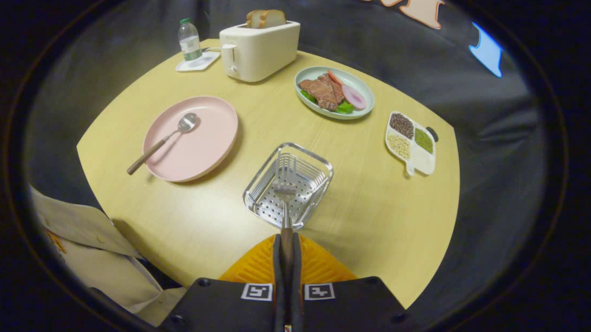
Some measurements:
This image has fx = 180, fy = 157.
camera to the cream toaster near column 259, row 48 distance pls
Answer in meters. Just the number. 0.294
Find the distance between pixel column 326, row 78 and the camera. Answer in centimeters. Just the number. 40.6
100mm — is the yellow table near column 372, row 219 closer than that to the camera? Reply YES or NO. NO
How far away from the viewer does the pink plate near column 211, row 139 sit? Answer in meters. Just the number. 0.319
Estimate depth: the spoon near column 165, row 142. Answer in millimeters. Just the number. 283
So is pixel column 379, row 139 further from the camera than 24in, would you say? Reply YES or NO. NO
